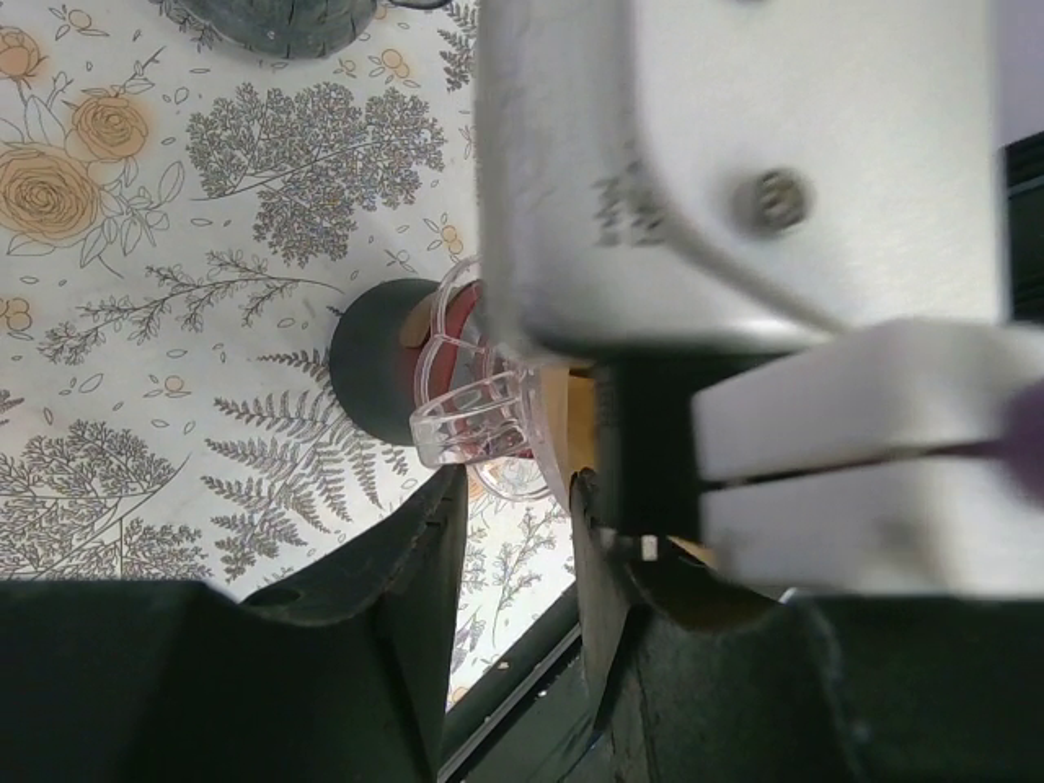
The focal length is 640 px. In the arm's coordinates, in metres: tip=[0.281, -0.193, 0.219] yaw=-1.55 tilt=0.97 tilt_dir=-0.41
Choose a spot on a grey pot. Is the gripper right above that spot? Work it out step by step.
Grey pot: pixel (281, 28)
Spot straight below the gripper: (307, 427)
Gap right in the image ≈ -0.021 m
Gap up in the image ≈ 0.182 m
Image right, in the arm's axes = (cos(yaw), sin(yaw)) = (cos(-1.55), sin(-1.55)) = (0.021, -1.000)
Image up, in the arm's axes = (-sin(yaw), cos(yaw)) = (1.000, 0.021)
Move = gap right * image right + gap up * image up = -0.021 * (0.021, -1.000) + 0.182 * (1.000, 0.021) = (0.182, 0.025) m
Target = tip + move = (0.281, -0.193) + (0.182, 0.025) = (0.463, -0.168) m
Distance to move = sqrt(0.182^2 + 0.025^2) = 0.184 m
Lined up (within 0.02 m)? 0.184 >= 0.02, so no
